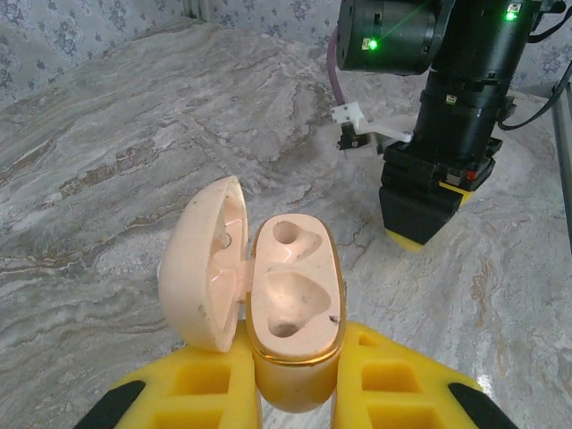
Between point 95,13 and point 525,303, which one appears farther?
point 95,13

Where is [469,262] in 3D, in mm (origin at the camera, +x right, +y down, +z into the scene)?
(177, 46, 333)

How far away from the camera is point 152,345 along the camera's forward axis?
268 mm

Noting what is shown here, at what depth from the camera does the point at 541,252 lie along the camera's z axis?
1.135ft

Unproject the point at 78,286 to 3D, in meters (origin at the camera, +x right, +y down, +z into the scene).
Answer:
(-0.176, 0.061, 0.297)

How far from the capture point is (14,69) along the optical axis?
48.4 centimetres

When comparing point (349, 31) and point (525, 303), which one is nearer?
point (349, 31)

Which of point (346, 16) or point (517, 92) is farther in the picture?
point (517, 92)

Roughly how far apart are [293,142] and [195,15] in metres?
0.521

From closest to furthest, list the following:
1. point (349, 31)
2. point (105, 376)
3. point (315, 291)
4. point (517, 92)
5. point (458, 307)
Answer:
point (315, 291), point (349, 31), point (105, 376), point (458, 307), point (517, 92)

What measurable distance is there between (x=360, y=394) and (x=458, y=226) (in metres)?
0.347

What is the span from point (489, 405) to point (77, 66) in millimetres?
668

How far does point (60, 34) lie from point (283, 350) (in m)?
0.646

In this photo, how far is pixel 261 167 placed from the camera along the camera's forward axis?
410mm

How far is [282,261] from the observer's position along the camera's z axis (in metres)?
0.085

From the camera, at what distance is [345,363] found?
0.228 feet

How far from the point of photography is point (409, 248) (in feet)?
0.975

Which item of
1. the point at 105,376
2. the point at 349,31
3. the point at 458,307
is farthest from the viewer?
the point at 458,307

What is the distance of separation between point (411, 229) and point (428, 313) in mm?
78

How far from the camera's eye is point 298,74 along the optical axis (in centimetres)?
56.3

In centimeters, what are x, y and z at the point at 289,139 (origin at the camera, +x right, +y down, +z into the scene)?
(0.6, -9.5, 44.7)

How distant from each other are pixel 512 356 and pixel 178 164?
372 millimetres

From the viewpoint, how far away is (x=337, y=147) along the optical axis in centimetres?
44.1
